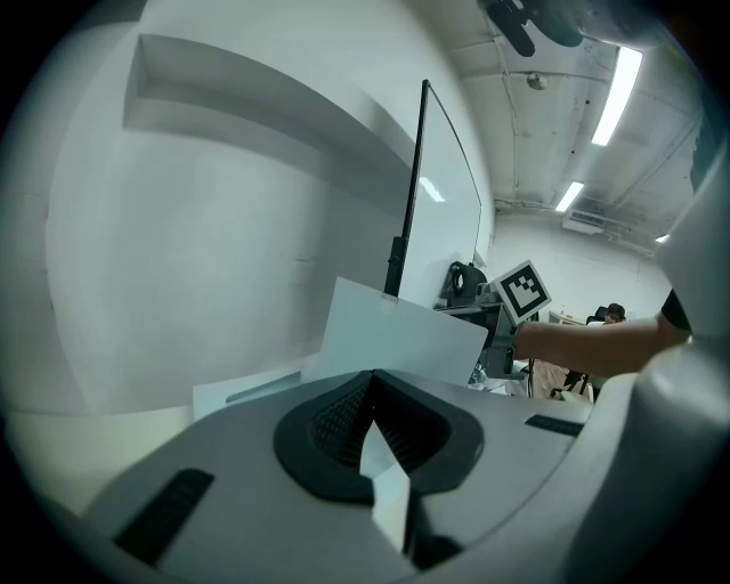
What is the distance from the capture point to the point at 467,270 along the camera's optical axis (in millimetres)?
753

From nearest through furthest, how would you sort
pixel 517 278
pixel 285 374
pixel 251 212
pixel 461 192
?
pixel 517 278 → pixel 285 374 → pixel 251 212 → pixel 461 192

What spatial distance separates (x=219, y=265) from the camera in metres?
0.367

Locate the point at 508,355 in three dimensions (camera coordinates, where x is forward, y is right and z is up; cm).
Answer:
(19.3, 19.7, -9.4)

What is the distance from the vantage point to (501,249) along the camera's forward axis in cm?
389.9

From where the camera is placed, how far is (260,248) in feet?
1.446

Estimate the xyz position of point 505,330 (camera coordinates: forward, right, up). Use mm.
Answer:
(183, 177, -53)

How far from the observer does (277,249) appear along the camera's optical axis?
48.0 cm

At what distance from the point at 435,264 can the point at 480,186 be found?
2.267 metres

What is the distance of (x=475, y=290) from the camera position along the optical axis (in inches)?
32.05

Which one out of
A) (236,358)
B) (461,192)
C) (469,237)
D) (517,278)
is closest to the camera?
(517,278)

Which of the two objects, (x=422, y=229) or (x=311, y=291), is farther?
(x=311, y=291)

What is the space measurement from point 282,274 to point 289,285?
4.7 cm

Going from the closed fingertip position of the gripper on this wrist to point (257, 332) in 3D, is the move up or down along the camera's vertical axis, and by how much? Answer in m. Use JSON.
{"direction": "down", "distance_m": 0.087}

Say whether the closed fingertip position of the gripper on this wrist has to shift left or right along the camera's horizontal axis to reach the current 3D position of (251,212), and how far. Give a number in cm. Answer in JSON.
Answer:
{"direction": "left", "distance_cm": 32.6}

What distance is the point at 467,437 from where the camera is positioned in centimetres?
4.2

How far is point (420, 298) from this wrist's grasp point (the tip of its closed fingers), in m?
0.513

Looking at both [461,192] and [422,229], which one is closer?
[422,229]

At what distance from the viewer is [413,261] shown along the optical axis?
485 mm

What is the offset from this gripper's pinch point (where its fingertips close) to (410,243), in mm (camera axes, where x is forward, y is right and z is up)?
(336, 105, 175)

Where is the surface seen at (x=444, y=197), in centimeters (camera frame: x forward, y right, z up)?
(57.2, 28.7, 34.3)

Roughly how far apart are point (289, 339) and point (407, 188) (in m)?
0.897

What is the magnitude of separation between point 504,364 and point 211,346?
0.676m

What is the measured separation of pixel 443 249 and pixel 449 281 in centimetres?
25.5

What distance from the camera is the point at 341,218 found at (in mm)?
624

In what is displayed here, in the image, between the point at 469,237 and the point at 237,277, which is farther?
the point at 469,237

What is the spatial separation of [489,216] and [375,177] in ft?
11.748
